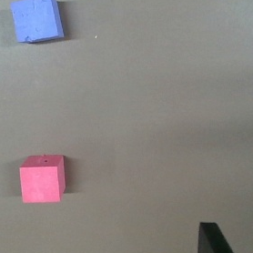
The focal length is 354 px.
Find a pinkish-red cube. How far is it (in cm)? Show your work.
Pixel: (42, 178)
Edges: (42, 154), (42, 202)
Apparent span = 202 - 154 = 48 px
Physical span ≈ 7.8 cm
Depth = focal length · physical span / apparent span = 354 · 7.8 / 48 = 57.5 cm
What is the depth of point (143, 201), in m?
0.617
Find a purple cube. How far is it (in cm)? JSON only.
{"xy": [37, 19], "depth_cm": 51.2}
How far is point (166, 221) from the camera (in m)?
0.623
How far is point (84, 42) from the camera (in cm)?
57.3
